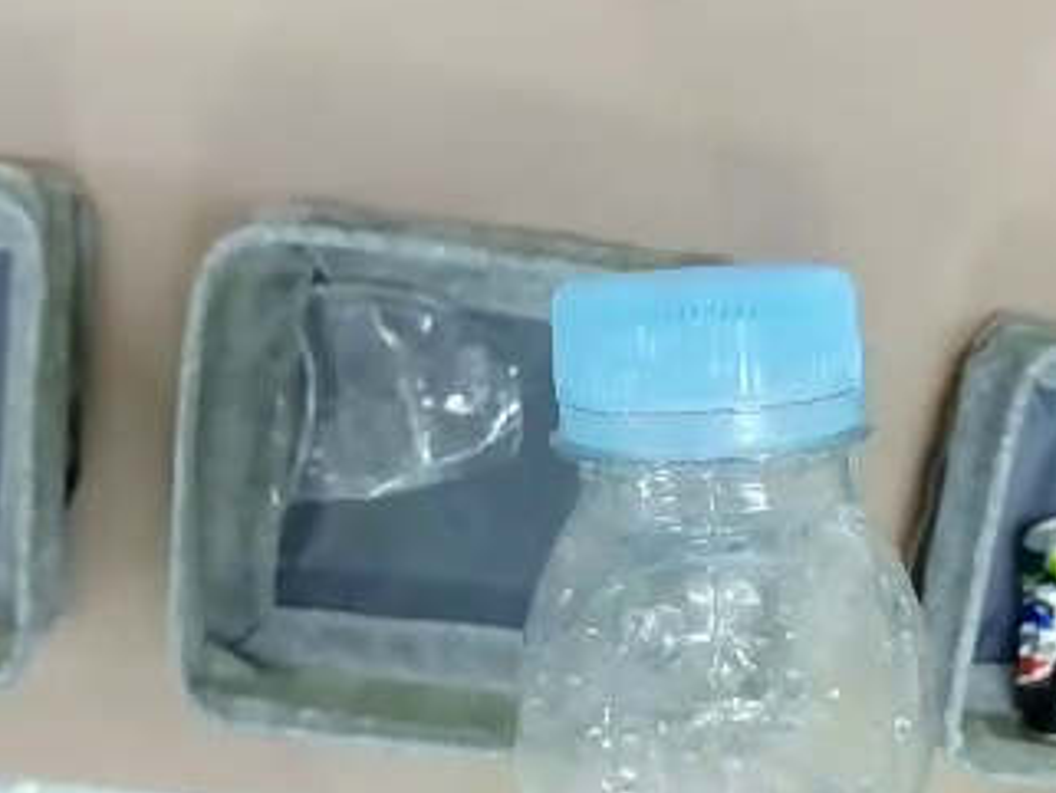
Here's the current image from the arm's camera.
For reaching the bottle, does the blue cap at (695,363) go up or down in the picture? -> down
Would the blue cap at (695,363) be narrow enough to fit between fingers spread 2.9 centimetres apart? Reply YES or NO. -> YES
